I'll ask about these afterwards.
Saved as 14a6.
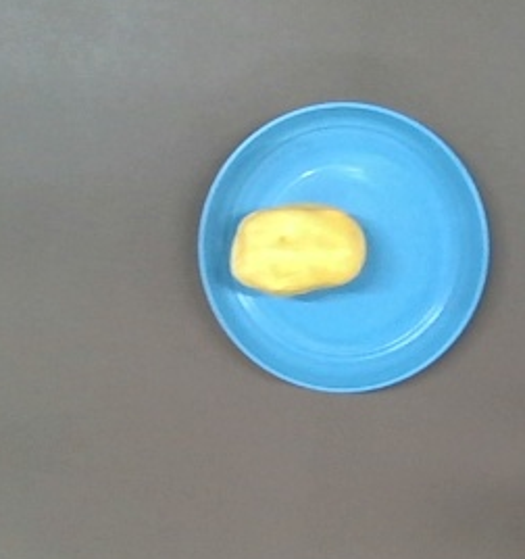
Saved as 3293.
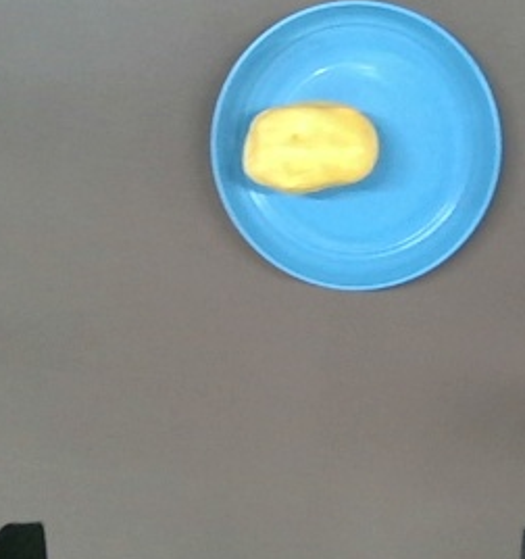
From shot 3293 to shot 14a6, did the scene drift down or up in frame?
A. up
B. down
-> B
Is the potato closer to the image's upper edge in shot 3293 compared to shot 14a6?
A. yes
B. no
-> A
